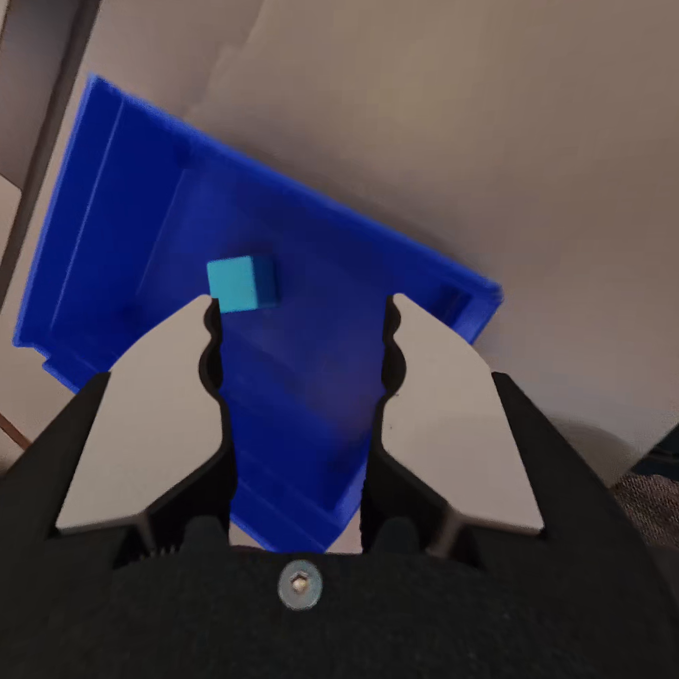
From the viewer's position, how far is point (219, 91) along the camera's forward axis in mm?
303

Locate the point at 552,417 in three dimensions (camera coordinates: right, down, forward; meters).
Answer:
(0.149, 0.054, 0.288)

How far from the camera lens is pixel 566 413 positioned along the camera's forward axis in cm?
28.5

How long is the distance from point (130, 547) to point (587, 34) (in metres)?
0.346

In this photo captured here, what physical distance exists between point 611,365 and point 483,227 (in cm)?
12.6

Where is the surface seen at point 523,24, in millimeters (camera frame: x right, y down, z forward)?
(117, -207, 249)

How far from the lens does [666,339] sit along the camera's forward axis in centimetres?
26.3

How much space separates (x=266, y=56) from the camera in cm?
28.9

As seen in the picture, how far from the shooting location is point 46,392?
41.3cm

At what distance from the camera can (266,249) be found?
0.315 metres

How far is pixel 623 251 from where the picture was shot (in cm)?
26.0

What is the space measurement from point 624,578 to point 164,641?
6.3cm

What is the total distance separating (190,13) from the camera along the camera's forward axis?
11.68 inches

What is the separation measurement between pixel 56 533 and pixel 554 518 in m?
0.079

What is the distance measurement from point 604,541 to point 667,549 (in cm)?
29.0

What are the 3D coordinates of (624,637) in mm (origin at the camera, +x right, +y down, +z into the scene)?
(35, 38, 53)

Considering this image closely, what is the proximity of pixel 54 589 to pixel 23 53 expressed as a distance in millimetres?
530

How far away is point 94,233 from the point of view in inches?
10.94
